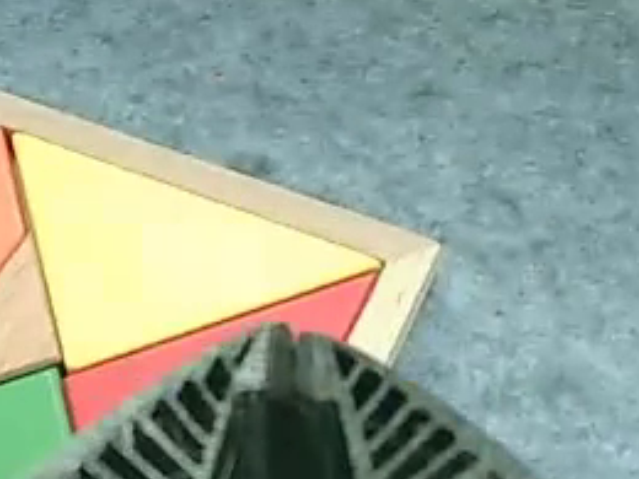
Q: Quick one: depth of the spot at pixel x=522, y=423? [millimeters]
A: The camera is 228mm from the spot at pixel x=522, y=423.
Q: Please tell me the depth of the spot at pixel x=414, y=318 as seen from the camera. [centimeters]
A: Close to 24.2cm.
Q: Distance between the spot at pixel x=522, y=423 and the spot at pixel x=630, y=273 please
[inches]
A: 1.8in
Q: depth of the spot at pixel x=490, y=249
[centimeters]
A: That's 25.3cm.
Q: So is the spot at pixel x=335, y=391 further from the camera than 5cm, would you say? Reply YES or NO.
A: YES
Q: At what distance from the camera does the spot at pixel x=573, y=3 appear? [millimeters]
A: Somewhere near 299mm.
